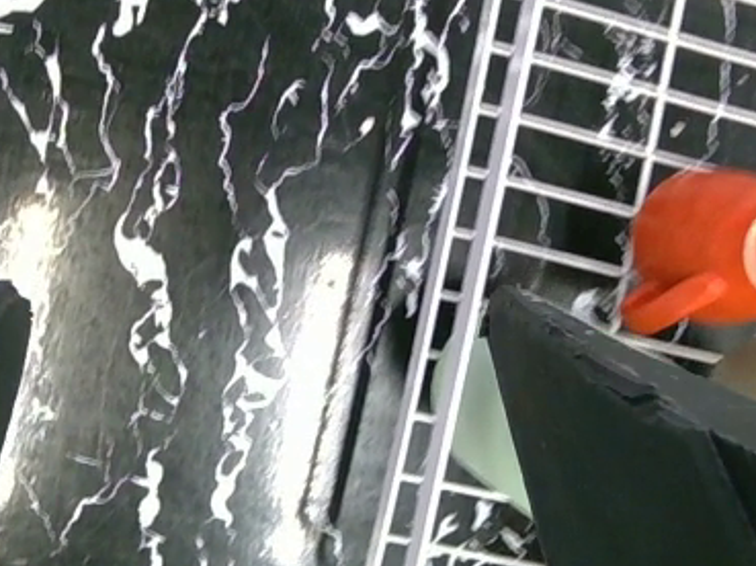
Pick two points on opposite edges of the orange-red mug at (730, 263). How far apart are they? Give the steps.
Actual span: about 6.2 cm
Edge pixels: (719, 169), (738, 323)
Apparent span = sqrt((738 - 719)^2 + (323 - 169)^2) = 155 px
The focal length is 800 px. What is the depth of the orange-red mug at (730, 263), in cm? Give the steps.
Depth = focal length * actual span / apparent span = 800 * 6.2 / 155 = 32.0 cm
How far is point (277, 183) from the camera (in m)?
0.372
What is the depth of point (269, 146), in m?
0.372
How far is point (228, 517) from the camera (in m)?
0.368
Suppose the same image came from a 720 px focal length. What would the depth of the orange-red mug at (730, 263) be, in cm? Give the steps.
Depth = focal length * actual span / apparent span = 720 * 6.2 / 155 = 28.8 cm
